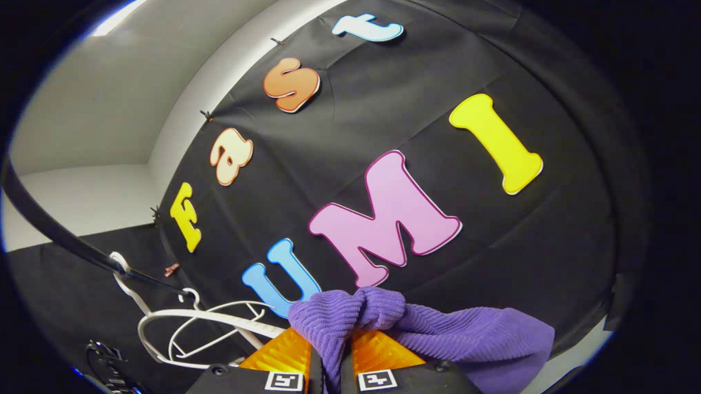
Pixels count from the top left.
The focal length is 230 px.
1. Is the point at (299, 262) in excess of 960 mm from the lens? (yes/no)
no
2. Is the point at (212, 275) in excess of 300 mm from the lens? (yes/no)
yes
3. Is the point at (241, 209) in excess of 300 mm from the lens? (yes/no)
yes
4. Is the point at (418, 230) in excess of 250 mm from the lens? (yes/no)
yes
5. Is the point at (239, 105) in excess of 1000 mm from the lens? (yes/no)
no
